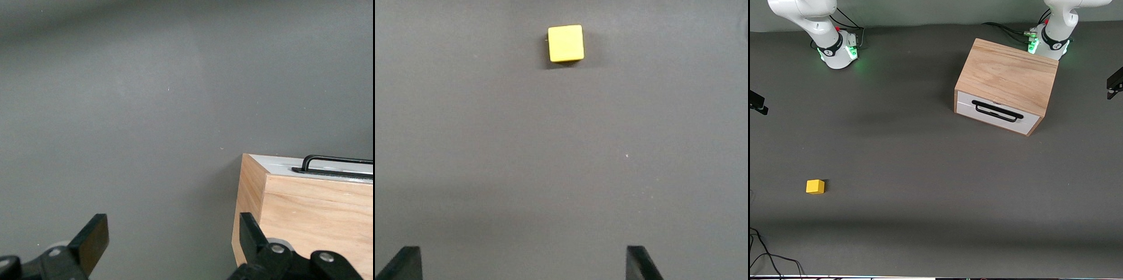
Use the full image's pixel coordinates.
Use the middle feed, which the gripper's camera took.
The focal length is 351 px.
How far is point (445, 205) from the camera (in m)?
0.619
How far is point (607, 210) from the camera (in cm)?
60.8
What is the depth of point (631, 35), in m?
0.560
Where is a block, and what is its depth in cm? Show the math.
Position in the image: (565, 43)
Opposite edges: (564, 25), (567, 63)
Size in the image = √((567 - 564)² + (63 - 25)²) = 38 px
Actual size ≈ 5.6 cm
Distance = focal length × actual size / size in the image = 351 × 5.6 / 38 = 51.7 cm
